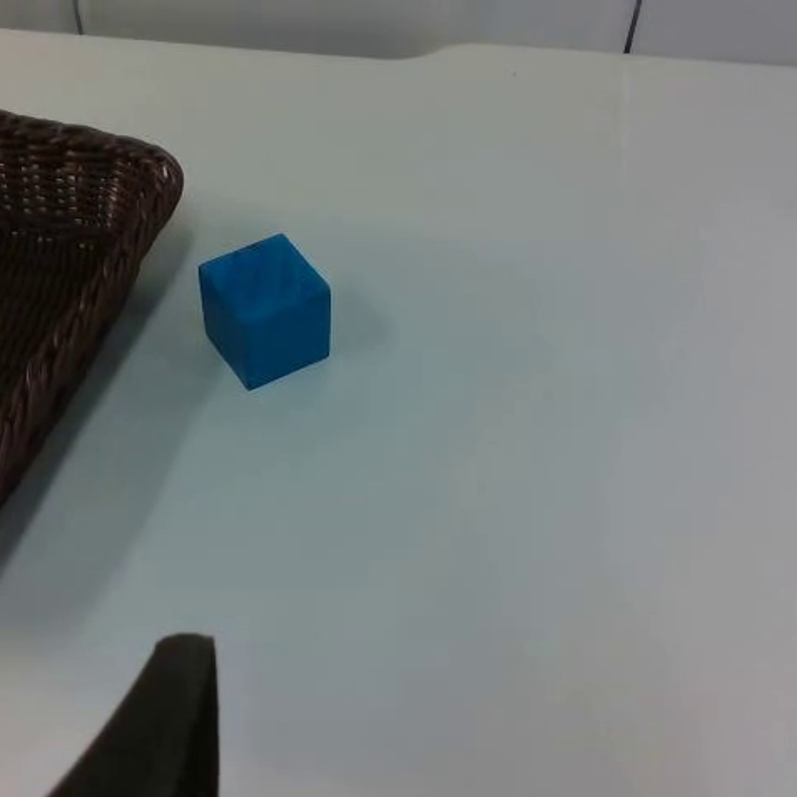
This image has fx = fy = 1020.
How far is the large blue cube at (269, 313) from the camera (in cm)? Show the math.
Actual size ≈ 6.7 cm
Edges: (241, 248), (295, 372)
Size in pixels = √((295 - 241)² + (372 - 248)²) = 135 px
Depth = focal length × actual size / size in pixels = 1020 × 6.7 / 135 = 50.6 cm
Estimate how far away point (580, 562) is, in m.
0.439
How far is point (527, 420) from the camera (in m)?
0.492
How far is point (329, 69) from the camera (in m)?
0.699
